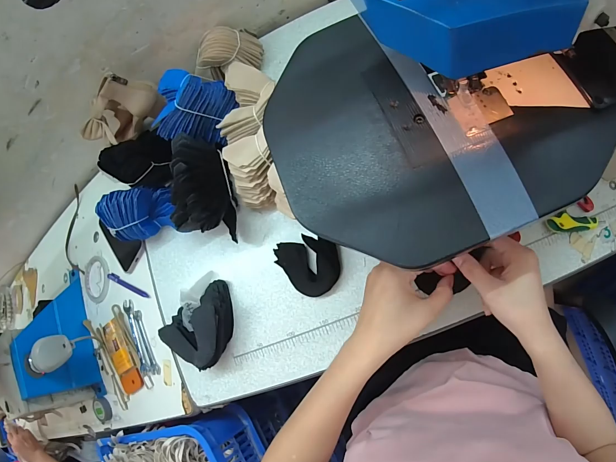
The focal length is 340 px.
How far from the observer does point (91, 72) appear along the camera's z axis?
468 mm

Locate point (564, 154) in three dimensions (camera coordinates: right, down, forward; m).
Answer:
(0.179, -0.063, 0.189)

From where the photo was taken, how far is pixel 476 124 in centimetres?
21.6

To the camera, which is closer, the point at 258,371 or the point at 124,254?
the point at 258,371

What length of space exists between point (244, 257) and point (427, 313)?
0.901 feet

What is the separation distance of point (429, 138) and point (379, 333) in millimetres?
176

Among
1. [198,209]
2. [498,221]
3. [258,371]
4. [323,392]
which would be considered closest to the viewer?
[498,221]

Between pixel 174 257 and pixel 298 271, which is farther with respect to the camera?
pixel 174 257

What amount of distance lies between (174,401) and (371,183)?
1.636 feet

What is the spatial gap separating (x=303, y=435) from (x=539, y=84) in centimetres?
39.6

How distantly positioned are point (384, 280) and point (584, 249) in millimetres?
266

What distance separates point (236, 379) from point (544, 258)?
448mm

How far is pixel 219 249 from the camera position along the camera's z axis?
19.48 inches

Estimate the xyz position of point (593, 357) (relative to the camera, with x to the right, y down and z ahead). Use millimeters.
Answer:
(866, 362, 709)

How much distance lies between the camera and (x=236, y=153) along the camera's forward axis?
395 mm

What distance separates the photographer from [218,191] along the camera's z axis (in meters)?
0.439

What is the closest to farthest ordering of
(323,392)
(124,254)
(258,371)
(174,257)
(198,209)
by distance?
(323,392)
(198,209)
(258,371)
(174,257)
(124,254)

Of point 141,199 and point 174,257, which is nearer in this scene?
point 141,199

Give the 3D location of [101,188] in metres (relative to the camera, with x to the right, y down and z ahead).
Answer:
(-0.479, -0.111, 0.679)

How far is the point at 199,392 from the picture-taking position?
1.565ft

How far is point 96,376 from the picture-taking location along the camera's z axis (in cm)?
58.3

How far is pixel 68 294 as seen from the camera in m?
0.608

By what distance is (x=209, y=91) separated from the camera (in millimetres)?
453
